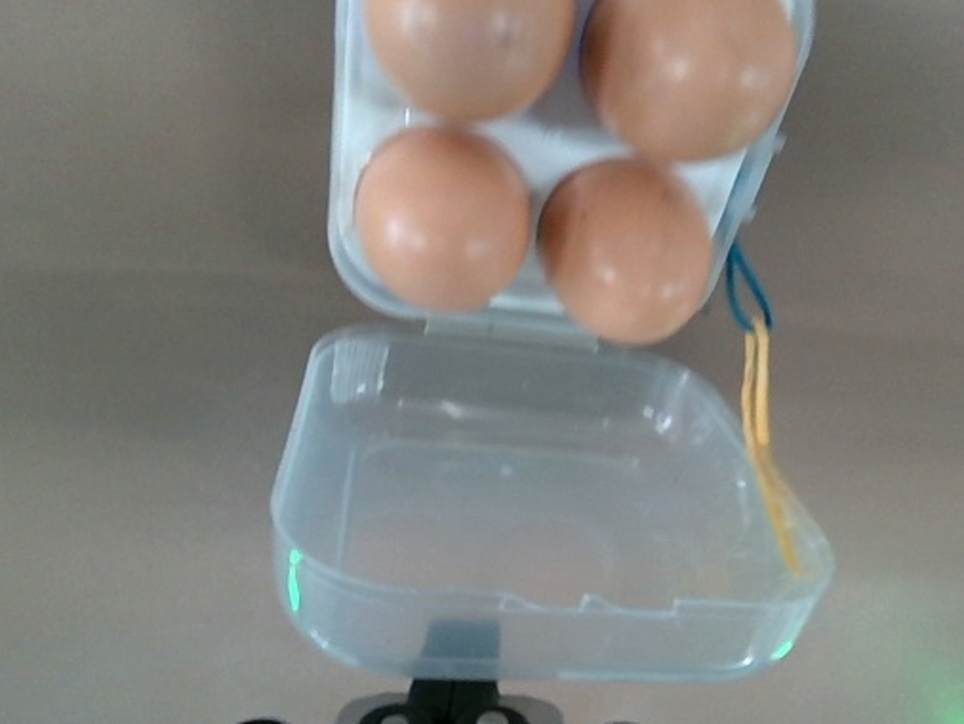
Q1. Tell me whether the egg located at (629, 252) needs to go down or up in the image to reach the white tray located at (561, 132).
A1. Up.

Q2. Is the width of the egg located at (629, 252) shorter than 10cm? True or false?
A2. True.

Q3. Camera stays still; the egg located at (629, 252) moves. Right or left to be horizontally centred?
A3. Left.

